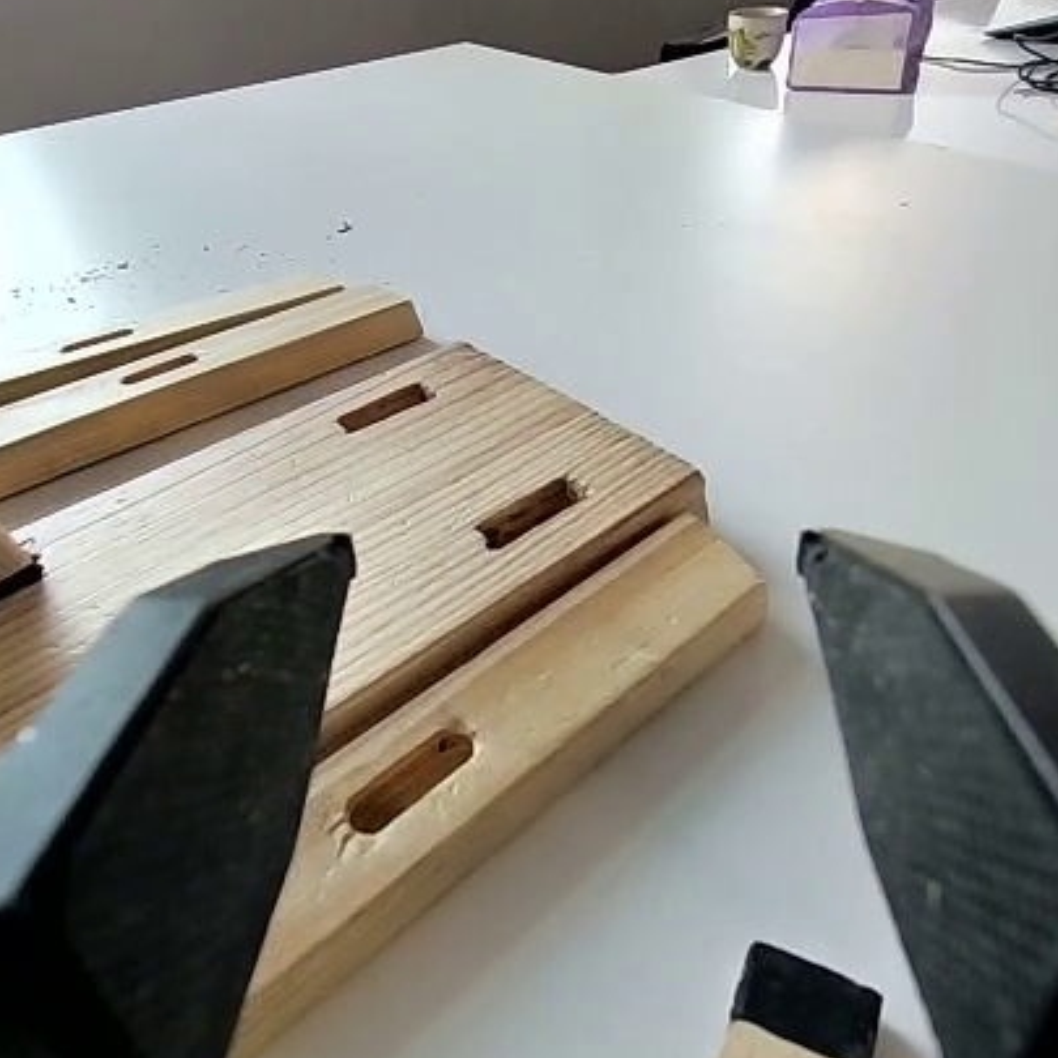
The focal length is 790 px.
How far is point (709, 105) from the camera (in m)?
0.66
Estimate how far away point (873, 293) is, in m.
0.37
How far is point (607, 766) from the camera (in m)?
0.18
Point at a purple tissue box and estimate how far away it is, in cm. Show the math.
Pixel: (855, 43)
Opposite edges: (796, 34), (926, 39)
Apparent size = √((926 - 796)² + (39 - 34)²) = 130 px
Real size ≈ 10.5 cm
Distance from the camera = focal length · real size / apparent size = 790 · 10.5 / 130 = 63.8 cm
